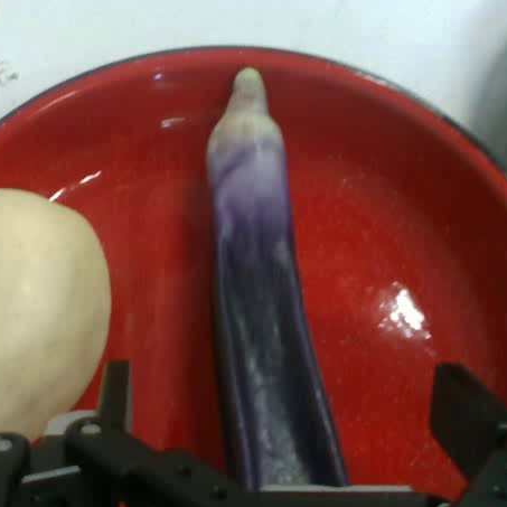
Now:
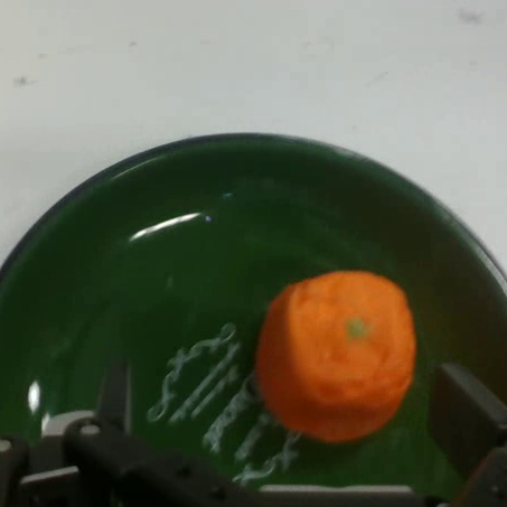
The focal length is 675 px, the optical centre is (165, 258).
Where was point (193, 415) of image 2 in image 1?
out of view
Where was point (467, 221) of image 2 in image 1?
out of view
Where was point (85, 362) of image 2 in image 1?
out of view
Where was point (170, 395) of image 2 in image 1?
out of view
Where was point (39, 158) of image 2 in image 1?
out of view
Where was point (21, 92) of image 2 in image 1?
out of view
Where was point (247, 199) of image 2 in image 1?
out of view
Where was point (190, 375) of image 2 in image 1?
out of view
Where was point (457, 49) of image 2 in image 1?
out of view
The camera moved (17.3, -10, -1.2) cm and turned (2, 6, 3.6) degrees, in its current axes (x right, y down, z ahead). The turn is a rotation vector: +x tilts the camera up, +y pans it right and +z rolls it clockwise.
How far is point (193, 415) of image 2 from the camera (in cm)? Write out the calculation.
Match in image 1: out of view, so can't triangulate
Depth by eye ≈ 27.9 cm
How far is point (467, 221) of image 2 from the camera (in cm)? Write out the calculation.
Match in image 1: out of view, so can't triangulate
Depth by eye ≈ 30.7 cm
